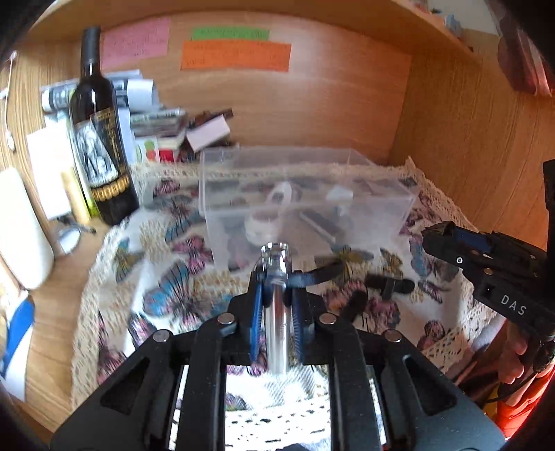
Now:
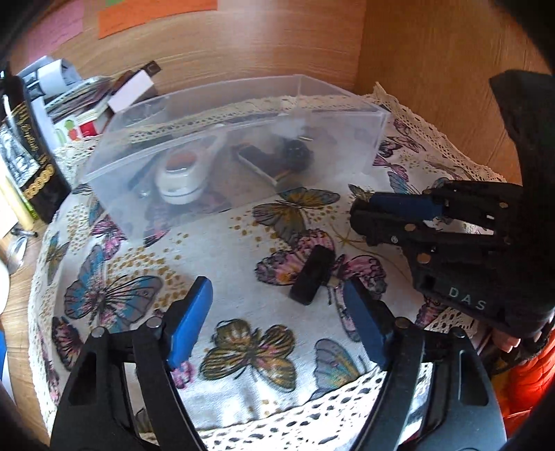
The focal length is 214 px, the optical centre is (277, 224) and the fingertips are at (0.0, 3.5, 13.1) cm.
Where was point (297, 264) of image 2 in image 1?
[343, 300]
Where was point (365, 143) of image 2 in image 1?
[396, 218]
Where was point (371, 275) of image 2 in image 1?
[390, 312]
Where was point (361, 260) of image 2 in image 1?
[384, 302]
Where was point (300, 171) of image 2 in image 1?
[347, 234]
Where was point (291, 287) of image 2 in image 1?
[338, 314]
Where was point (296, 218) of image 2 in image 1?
[343, 268]
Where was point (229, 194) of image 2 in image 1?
[295, 244]
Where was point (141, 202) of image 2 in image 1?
[225, 236]
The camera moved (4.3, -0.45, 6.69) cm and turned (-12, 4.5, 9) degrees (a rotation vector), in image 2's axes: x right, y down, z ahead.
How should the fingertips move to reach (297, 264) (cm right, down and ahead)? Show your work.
Match in image 1: (343, 300)
Lens distortion: too large to triangulate
Estimated depth ≈ 14.3 cm
Right of the camera = (x − centre x) × depth / focal length = (297 − 277) × 14.3 / 214 = 1.3 cm
Down from the camera = (y − centre y) × depth / focal length = (264 − 224) × 14.3 / 214 = 2.7 cm
From the fingertips = (right, down, depth) − fingertips = (1.3, 2.7, 14.3) − (0.0, 3.5, 13.1) = (1.3, -0.8, 1.2) cm
Between the fingers? maybe
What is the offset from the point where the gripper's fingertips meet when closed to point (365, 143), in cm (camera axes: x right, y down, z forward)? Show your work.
Match in image 1: (396, 218)
Lens distortion: too large to triangulate
Estimated depth ≈ 18.5 cm
Right of the camera ≈ 8.5 cm
Down from the camera ≈ -7.8 cm
From the fingertips = (right, down, depth) − fingertips = (8.5, -7.8, 18.5) − (0.0, 3.5, 13.1) = (8.5, -11.3, 5.4) cm
Between the fingers? no
